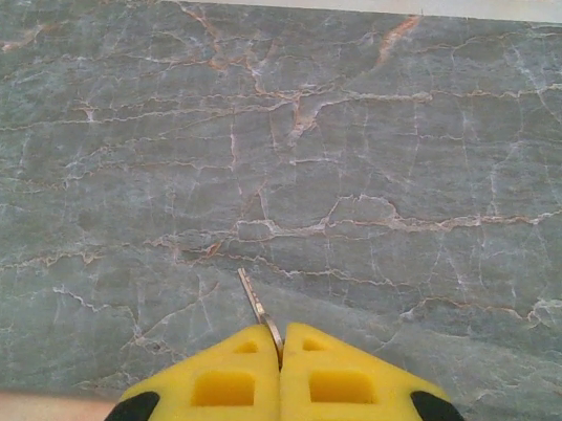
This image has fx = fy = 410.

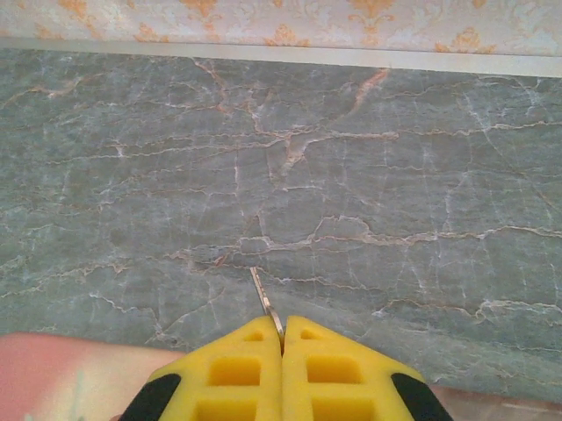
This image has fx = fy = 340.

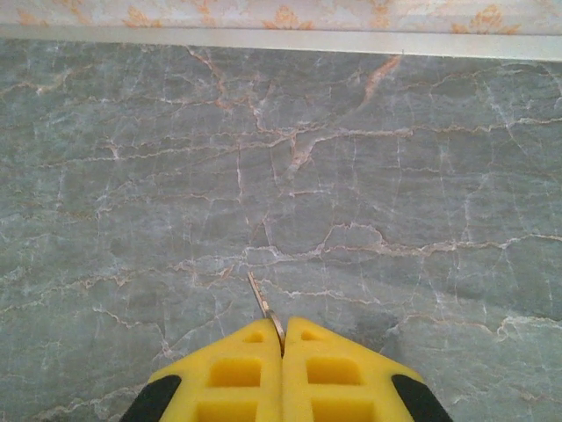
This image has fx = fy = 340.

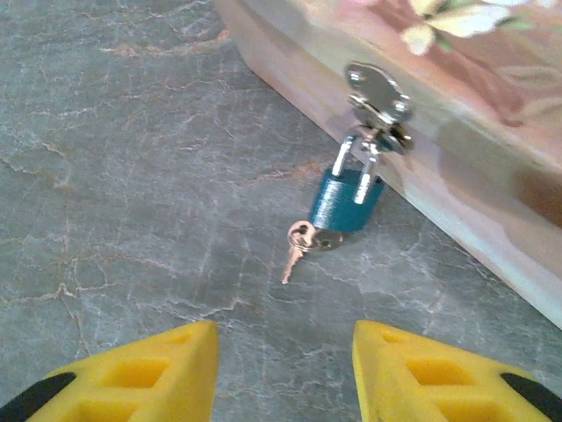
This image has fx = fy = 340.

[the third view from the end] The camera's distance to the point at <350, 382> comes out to seven centimetres.
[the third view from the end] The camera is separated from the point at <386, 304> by eighteen centimetres.
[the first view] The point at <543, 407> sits fifteen centimetres from the camera.
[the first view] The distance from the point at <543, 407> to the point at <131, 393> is fifteen centimetres.
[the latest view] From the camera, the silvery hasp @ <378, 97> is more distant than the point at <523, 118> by two centimetres.
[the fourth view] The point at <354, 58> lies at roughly nine centimetres from the camera.
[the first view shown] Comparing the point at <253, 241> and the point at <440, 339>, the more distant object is the point at <253, 241>.
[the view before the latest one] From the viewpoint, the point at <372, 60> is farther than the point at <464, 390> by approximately seven centimetres.
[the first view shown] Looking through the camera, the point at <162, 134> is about twenty-four centimetres away.
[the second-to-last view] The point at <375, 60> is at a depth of twenty-three centimetres.
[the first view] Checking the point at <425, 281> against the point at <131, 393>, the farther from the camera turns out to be the point at <425, 281>.
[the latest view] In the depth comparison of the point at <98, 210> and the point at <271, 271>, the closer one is the point at <271, 271>.
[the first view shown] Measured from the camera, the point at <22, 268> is twenty-two centimetres away.
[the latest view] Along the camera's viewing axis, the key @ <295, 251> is sixteen centimetres out.
